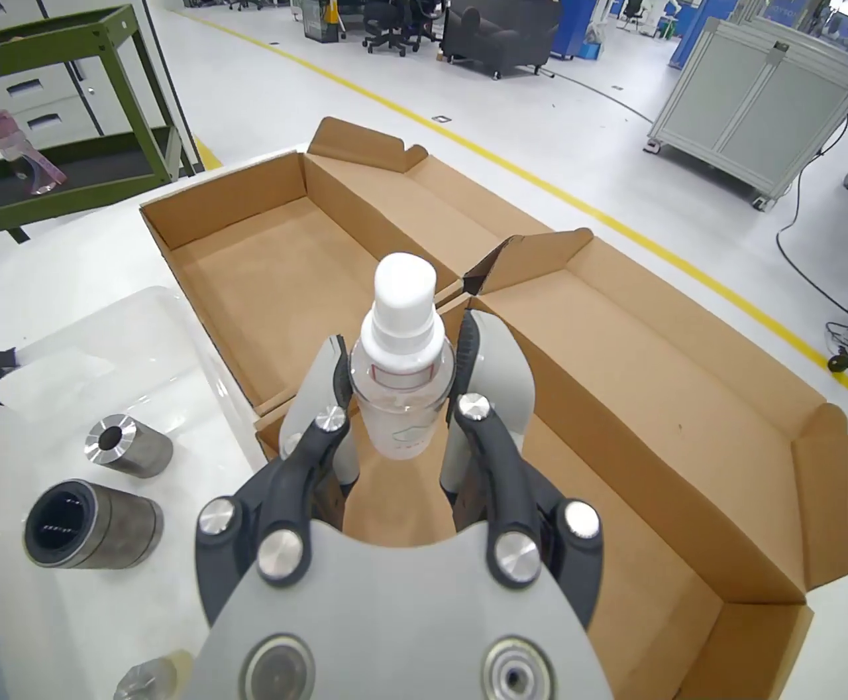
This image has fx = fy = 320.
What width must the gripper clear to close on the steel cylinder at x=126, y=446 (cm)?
4.1
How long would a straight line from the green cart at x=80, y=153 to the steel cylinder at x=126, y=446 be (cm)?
121.7
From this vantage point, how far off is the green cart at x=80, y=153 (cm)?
87.8
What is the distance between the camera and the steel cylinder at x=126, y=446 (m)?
0.219
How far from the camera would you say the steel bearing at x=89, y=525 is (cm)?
17.3
